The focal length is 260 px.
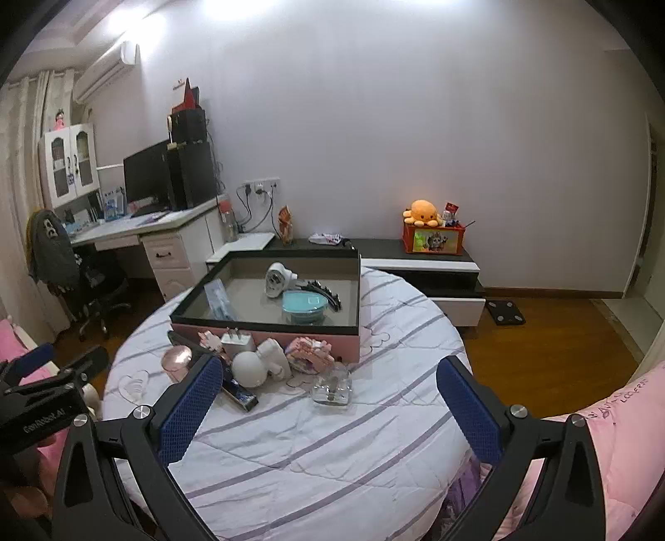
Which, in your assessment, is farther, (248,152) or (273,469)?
(248,152)

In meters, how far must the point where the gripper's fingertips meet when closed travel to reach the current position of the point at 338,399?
0.16

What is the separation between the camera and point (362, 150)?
50.47 inches

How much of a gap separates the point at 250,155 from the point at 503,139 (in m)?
1.55

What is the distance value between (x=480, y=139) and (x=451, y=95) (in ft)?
1.01

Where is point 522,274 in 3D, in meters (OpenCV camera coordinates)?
(1.422, -0.083, 1.480)

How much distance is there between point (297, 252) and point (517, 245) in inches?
64.48

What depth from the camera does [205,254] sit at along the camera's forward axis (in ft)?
4.34

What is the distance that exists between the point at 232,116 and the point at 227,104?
93mm

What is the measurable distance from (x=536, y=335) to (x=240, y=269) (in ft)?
5.50

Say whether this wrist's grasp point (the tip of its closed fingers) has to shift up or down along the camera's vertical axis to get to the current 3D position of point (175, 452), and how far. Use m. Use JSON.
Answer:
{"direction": "down", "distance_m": 0.018}

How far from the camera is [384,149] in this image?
1263 millimetres

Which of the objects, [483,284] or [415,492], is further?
[483,284]

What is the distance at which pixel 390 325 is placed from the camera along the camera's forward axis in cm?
37.8

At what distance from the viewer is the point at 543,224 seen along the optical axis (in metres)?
1.28

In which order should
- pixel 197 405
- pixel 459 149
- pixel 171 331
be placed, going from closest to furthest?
1. pixel 197 405
2. pixel 171 331
3. pixel 459 149

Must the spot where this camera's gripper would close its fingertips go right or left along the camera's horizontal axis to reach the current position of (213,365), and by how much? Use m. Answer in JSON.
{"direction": "left", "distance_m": 0.049}

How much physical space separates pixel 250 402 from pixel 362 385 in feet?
0.43

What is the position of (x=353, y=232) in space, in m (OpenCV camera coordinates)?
(0.159, -0.319, 1.533)

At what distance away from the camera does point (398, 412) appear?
0.25 metres

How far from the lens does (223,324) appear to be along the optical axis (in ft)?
1.05

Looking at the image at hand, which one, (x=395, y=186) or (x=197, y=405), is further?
(x=395, y=186)

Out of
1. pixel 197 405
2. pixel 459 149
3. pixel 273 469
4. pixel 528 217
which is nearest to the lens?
pixel 197 405

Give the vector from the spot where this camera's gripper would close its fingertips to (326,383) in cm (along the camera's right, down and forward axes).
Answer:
(-0.2, 8.0, 16.0)

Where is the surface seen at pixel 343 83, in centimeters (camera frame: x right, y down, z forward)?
(9.0, -111.2, 108.7)

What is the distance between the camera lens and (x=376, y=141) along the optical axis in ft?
4.08
